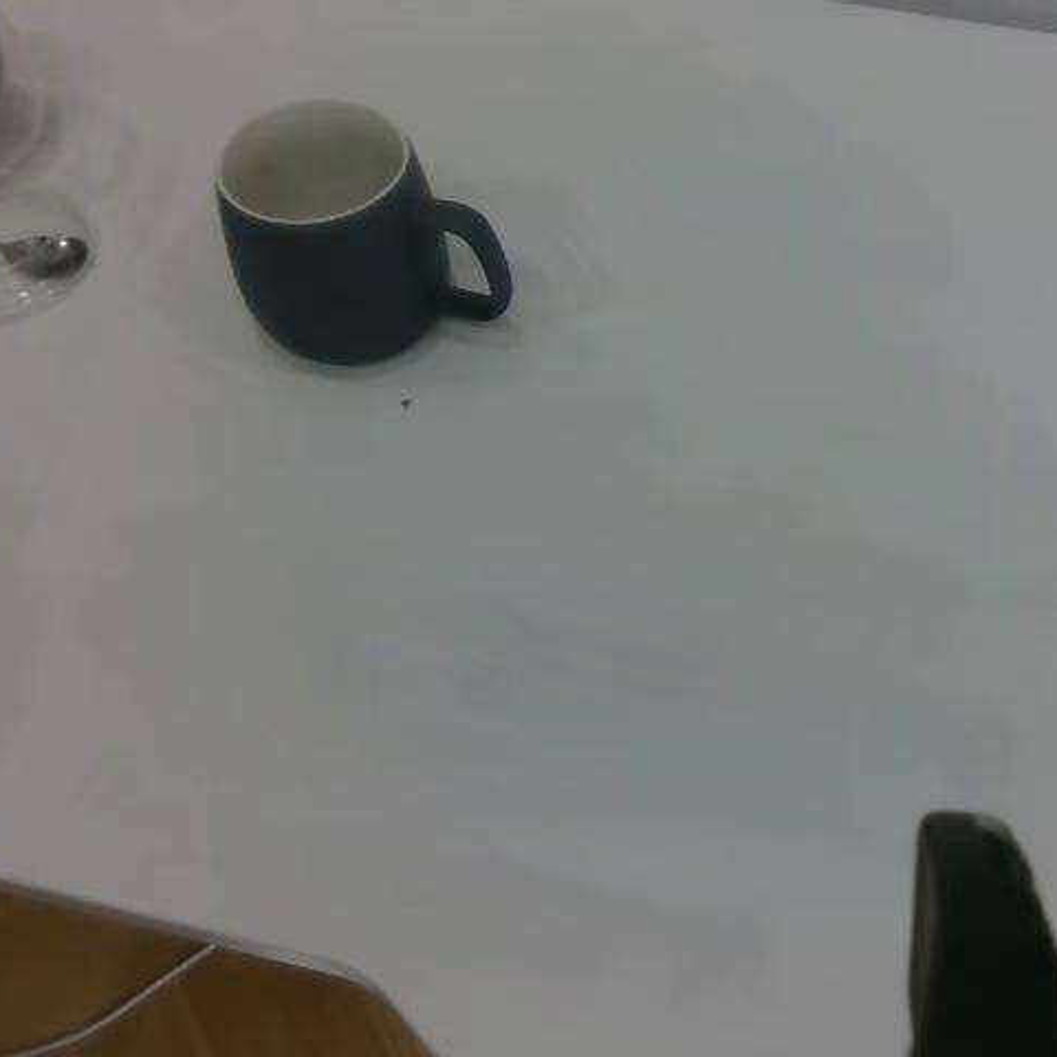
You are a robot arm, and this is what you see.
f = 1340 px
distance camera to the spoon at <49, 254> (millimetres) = 640
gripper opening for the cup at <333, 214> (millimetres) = 90
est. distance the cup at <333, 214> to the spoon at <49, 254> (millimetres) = 175
